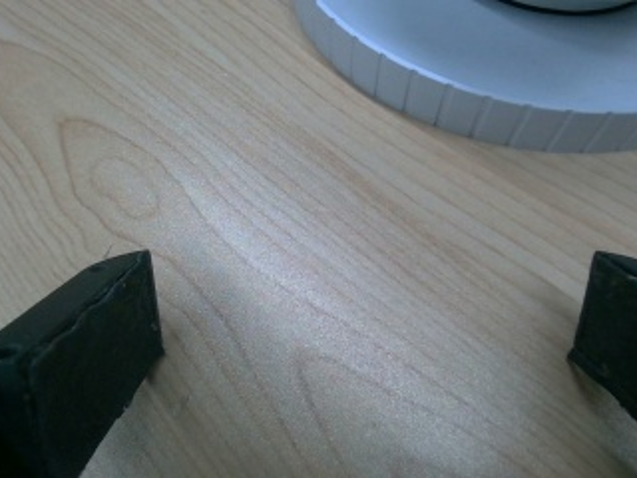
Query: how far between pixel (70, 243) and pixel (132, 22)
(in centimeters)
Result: approximately 8.3 cm
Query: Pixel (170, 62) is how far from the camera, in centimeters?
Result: approximately 13.6 cm
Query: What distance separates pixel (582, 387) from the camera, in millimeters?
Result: approximately 89 mm
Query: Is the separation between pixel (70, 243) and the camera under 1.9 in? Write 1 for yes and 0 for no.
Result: 0
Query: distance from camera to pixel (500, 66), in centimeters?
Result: approximately 11.3 cm
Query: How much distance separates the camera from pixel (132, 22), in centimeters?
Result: approximately 14.6 cm
